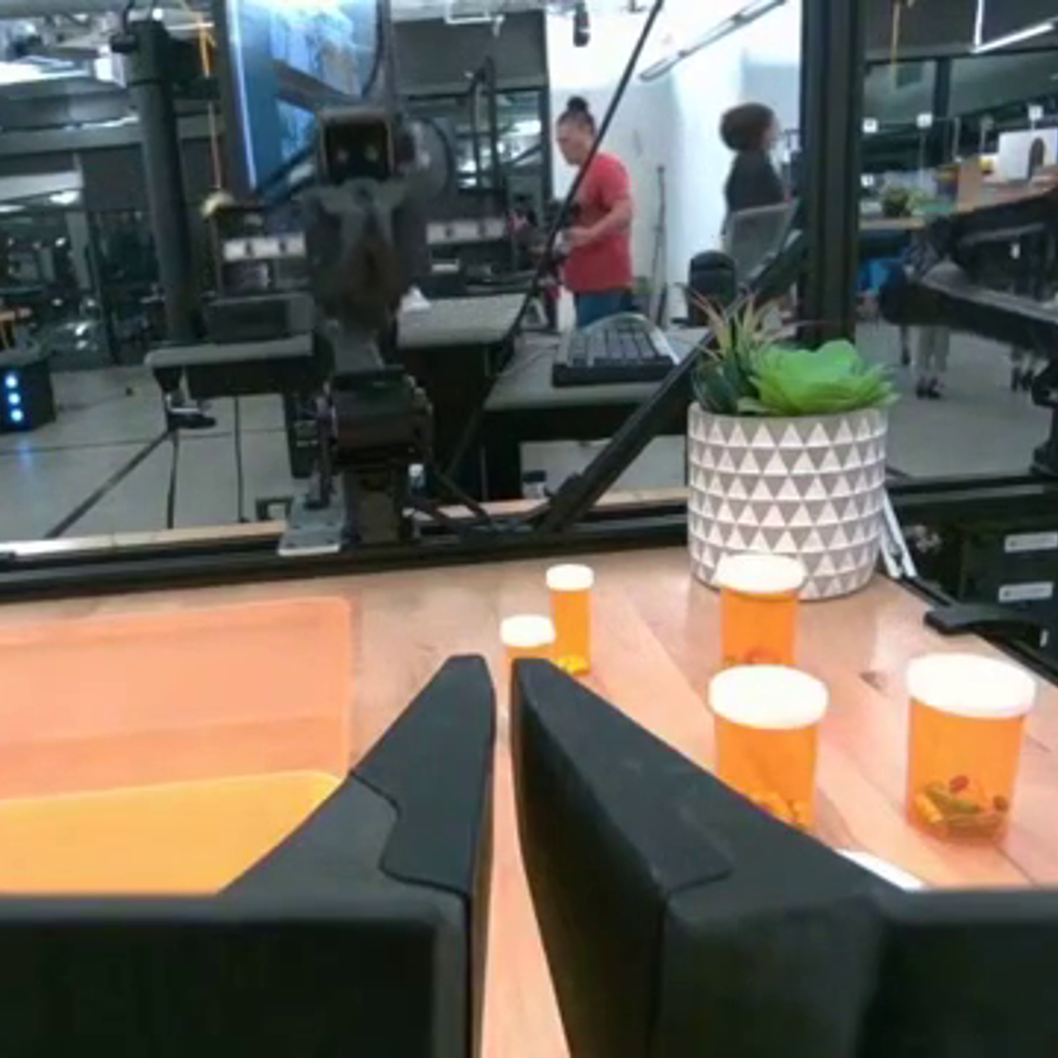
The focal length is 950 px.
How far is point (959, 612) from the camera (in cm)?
57.6
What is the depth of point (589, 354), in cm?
120.9
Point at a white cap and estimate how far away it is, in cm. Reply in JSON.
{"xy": [765, 695], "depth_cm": 37.8}
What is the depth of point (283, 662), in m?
0.524
